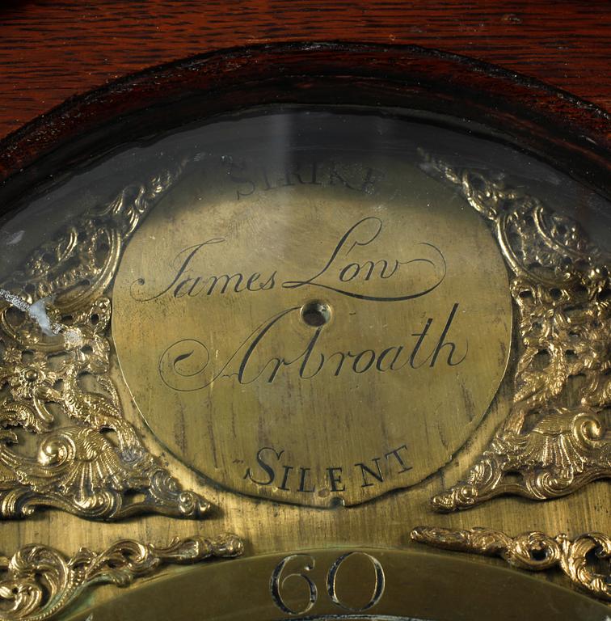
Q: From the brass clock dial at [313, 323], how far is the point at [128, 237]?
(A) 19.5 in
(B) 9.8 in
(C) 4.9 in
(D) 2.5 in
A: D
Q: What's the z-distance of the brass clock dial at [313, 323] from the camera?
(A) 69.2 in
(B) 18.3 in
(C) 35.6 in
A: B
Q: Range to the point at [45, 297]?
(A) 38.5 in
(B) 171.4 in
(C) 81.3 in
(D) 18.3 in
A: D
